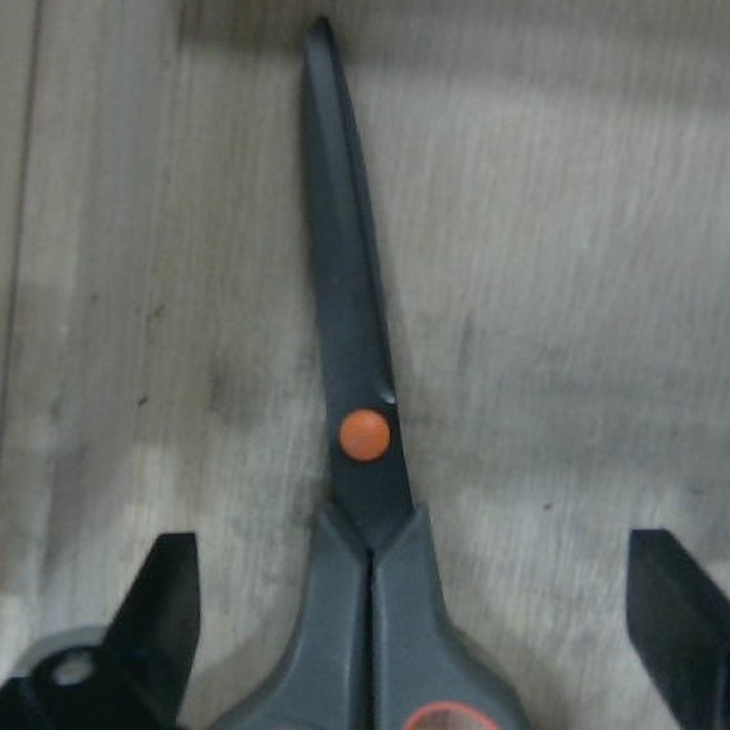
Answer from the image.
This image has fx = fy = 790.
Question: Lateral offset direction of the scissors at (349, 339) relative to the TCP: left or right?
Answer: left

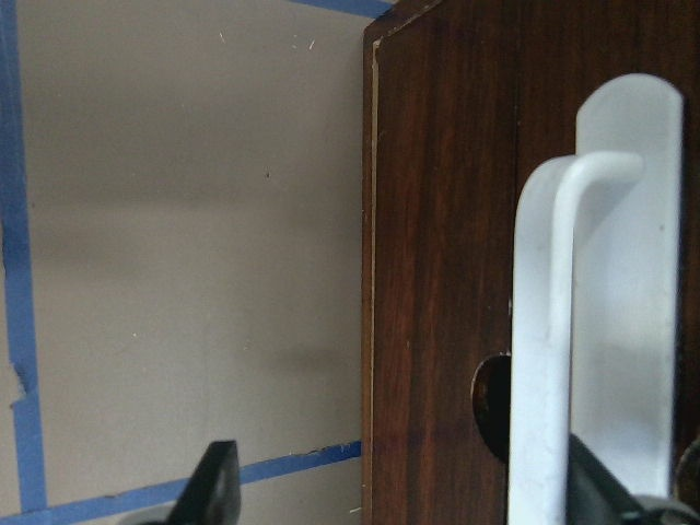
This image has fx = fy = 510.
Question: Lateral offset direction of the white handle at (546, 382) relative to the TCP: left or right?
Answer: right

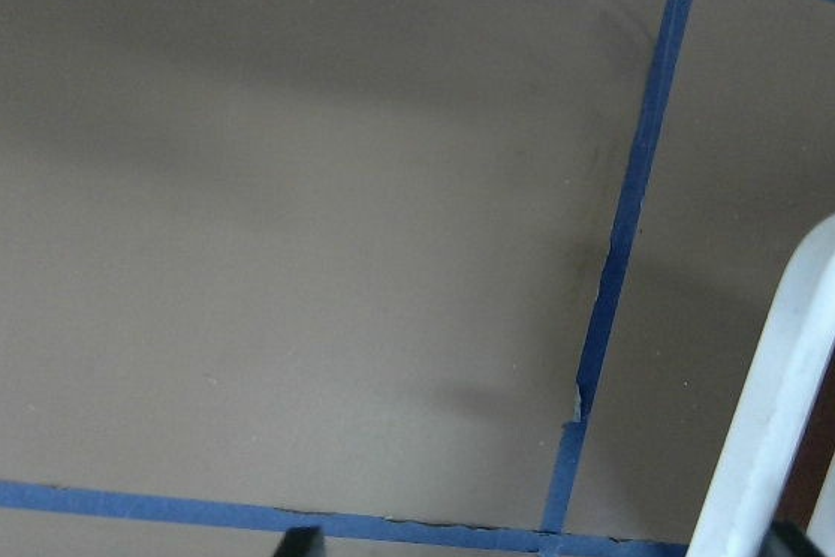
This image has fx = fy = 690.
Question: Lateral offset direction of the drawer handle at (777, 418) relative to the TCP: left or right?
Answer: right

